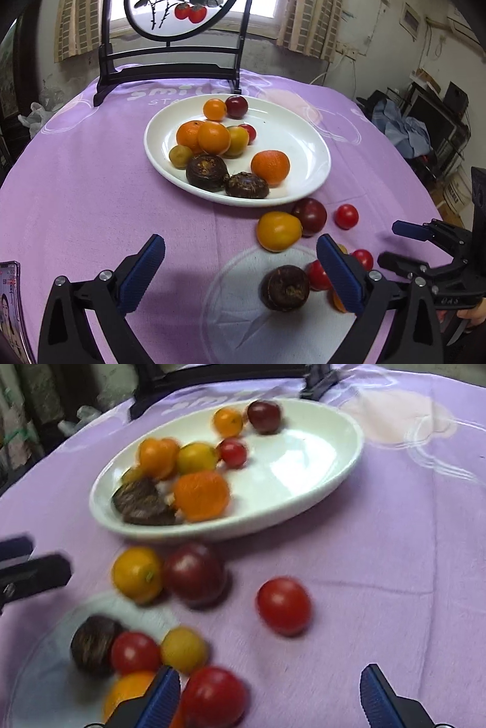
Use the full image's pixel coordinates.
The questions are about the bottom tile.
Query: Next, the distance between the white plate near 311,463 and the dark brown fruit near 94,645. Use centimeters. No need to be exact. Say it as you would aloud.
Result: Twenty-three centimetres
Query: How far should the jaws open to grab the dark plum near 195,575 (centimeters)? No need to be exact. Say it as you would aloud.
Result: Four centimetres
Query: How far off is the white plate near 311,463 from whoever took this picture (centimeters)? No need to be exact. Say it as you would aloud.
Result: Twenty-seven centimetres
